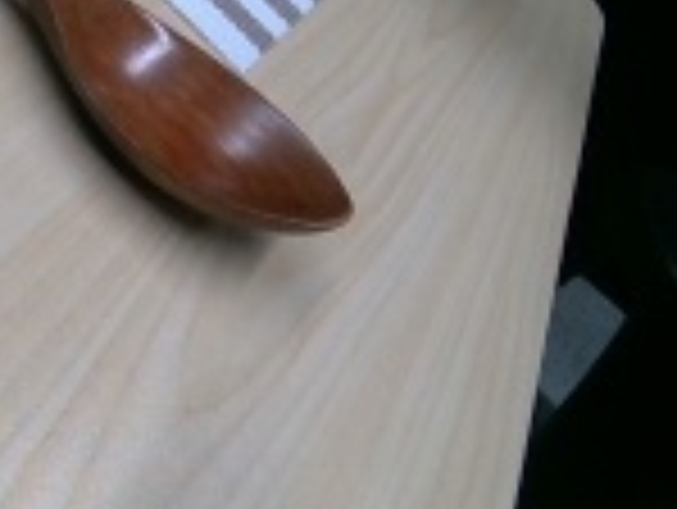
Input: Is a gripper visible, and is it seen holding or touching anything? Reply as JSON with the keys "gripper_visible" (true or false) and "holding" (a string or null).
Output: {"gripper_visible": false, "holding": null}
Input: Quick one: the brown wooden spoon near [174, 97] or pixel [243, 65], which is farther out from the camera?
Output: Pixel [243, 65]
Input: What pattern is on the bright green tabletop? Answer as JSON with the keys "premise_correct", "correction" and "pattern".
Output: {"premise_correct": false, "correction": "The tabletop is pale beige, not bright green.", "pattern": "wood grain"}
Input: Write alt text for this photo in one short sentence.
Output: A glossy reddish-brown wooden spoon over a pale wood-grain tabletop, with a striped item partly in view at the top.
